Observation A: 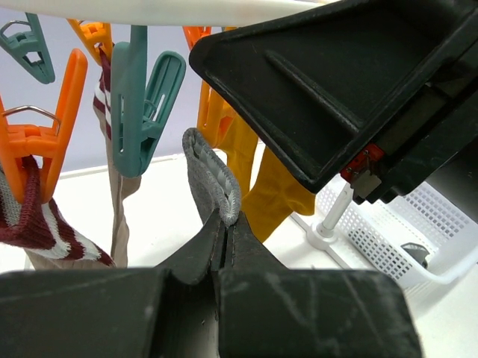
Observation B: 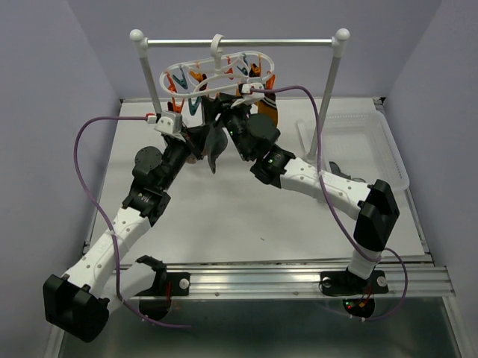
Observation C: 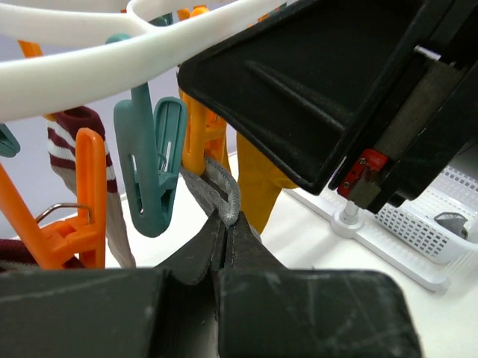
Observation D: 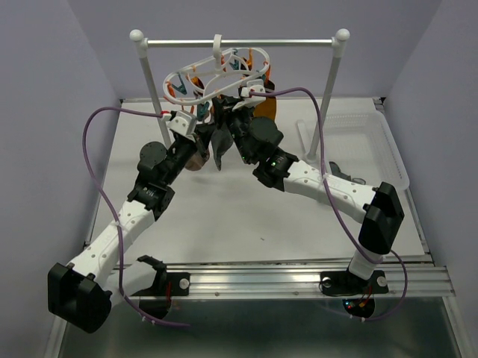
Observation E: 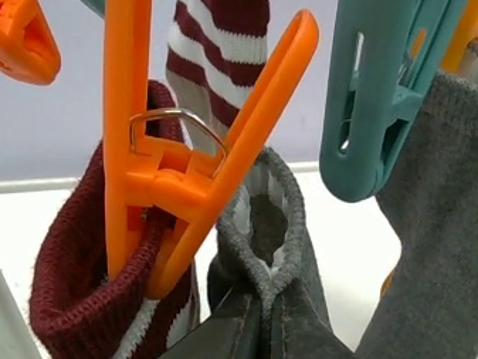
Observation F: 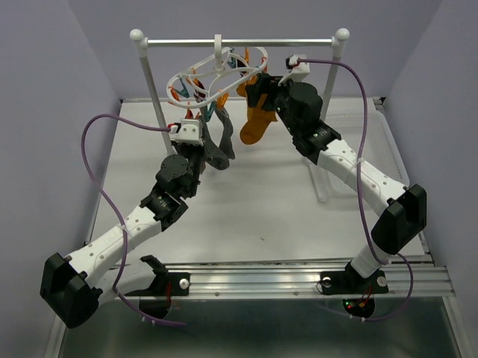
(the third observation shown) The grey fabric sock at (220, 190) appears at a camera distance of 142 mm.
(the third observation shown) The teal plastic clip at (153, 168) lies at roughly 110 mm from the camera.
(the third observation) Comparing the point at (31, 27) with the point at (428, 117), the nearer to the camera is the point at (428, 117).
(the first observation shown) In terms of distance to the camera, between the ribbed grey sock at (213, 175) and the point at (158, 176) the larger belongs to the point at (158, 176).
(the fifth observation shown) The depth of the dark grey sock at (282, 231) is 141 mm.
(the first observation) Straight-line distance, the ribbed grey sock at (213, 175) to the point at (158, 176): 509 mm.
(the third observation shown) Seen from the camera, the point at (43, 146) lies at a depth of 501 mm.
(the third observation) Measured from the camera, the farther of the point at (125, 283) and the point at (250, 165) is the point at (250, 165).
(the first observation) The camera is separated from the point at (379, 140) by 107 mm.
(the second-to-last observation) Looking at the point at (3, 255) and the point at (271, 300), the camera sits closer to the point at (271, 300).
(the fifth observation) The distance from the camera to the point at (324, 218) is 606 mm.
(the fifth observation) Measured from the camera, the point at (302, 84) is 629 mm away.
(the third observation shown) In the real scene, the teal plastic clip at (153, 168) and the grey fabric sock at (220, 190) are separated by 41 mm, point to point.
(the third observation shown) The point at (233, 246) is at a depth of 95 mm.
